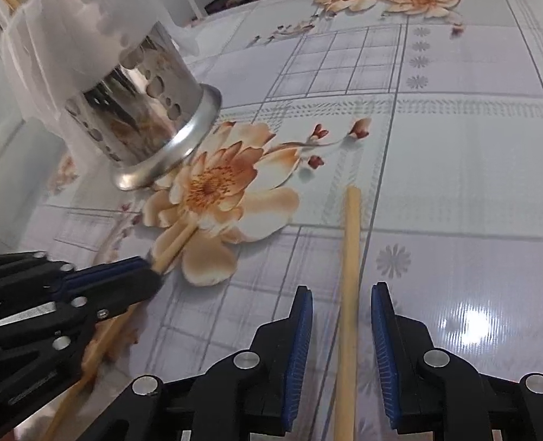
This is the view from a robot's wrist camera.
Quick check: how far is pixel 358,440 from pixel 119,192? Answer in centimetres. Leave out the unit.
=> 24.0
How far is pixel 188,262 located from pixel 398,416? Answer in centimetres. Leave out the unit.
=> 13.8
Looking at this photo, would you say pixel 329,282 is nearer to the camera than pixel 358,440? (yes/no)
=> No.
